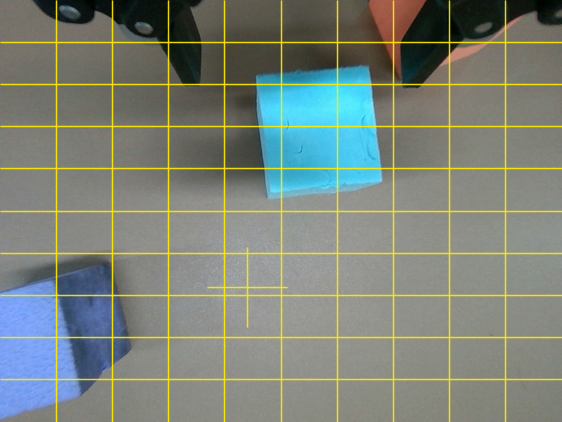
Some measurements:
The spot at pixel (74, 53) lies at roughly 22.8 centimeters from the camera.
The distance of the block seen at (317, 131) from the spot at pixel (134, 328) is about 17.2 centimeters.
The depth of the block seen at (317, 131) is 16.6 centimeters.
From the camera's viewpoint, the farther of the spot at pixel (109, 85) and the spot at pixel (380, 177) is the spot at pixel (109, 85).
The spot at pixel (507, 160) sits 23.3 centimeters from the camera.
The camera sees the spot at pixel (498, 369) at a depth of 22.7 centimeters.
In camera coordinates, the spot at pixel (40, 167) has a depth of 22.4 centimeters.
